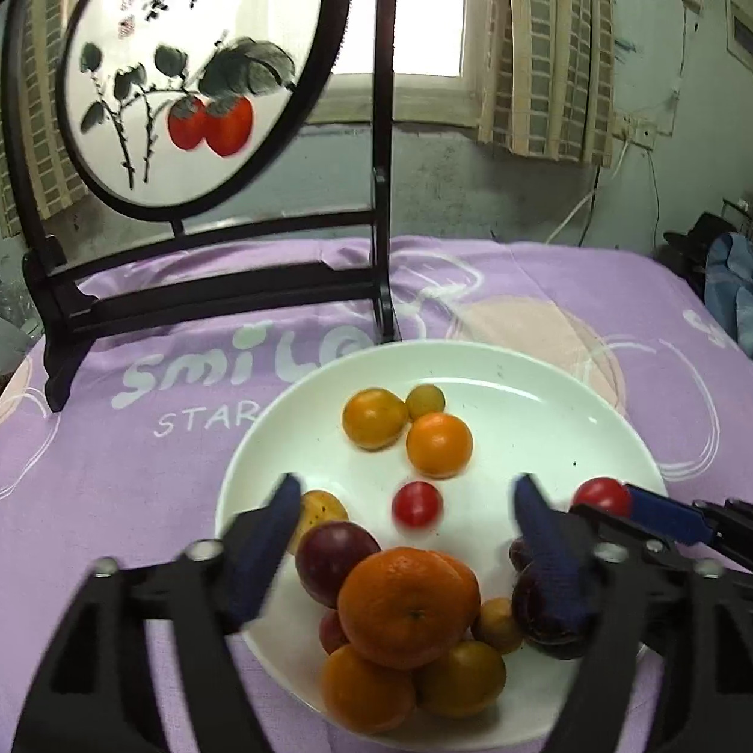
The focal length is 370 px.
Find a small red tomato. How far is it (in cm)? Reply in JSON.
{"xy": [418, 503], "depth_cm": 18.7}
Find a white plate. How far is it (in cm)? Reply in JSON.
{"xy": [562, 414], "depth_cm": 24.2}
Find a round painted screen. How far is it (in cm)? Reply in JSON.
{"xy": [184, 101], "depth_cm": 16.6}
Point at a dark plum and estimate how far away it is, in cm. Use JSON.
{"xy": [333, 556], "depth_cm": 13.0}
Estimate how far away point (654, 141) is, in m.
0.735
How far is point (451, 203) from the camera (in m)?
0.864
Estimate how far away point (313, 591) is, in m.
0.130
